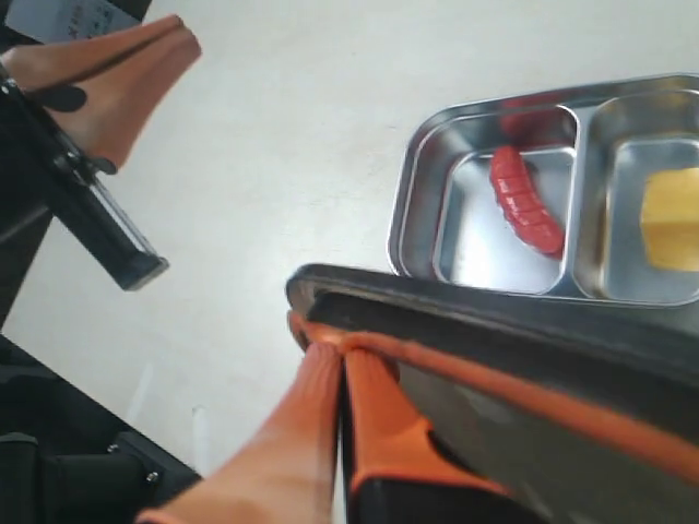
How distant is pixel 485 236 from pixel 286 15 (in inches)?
16.92

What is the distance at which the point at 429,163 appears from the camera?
1.473 ft

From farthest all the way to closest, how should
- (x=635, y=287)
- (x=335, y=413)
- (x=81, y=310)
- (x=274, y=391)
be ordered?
(x=81, y=310)
(x=274, y=391)
(x=635, y=287)
(x=335, y=413)

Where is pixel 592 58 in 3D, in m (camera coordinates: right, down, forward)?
(0.194, -0.159, 0.437)

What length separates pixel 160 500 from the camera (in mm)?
522

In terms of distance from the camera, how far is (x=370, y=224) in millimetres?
509

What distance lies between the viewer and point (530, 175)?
0.431 m

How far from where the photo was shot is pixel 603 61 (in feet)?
1.415

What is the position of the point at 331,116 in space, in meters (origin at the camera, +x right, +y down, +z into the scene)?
(-0.023, -0.150, 0.585)

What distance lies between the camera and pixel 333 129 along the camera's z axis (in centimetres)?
57.7

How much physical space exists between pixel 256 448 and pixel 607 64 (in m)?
0.450

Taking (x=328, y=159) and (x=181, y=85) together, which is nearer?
(x=328, y=159)

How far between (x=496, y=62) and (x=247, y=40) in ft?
1.229

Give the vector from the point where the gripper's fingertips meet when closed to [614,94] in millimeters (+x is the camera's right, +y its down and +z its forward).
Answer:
(174, -138, 239)

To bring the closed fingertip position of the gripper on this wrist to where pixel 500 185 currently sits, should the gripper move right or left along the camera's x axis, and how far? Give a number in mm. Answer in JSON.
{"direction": "right", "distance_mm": 116}

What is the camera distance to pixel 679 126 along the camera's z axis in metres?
0.367

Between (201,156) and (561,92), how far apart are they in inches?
18.48

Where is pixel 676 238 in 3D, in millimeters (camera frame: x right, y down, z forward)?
(201, -10, 338)

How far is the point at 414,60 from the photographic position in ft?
1.780

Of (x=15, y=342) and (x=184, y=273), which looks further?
(x=15, y=342)

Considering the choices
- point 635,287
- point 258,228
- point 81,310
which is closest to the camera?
point 635,287

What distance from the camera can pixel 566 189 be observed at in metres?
0.412

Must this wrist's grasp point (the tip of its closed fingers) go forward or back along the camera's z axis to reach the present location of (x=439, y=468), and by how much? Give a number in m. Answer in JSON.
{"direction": "back", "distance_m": 0.048}

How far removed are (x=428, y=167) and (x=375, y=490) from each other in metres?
0.401

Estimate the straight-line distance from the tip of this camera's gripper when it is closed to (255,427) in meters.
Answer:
0.423

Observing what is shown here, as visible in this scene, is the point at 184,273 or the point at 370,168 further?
the point at 184,273

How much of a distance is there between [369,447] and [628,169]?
38.3 centimetres
